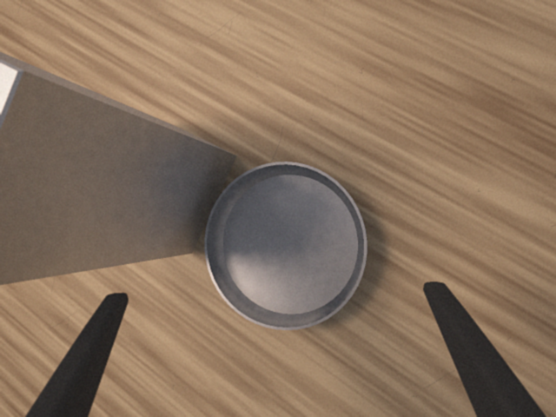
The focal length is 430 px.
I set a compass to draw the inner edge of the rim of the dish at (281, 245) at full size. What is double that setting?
~3 inches
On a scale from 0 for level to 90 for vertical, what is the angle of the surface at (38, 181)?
~90 degrees
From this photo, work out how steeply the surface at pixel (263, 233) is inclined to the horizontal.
~0 degrees
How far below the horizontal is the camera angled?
~74 degrees
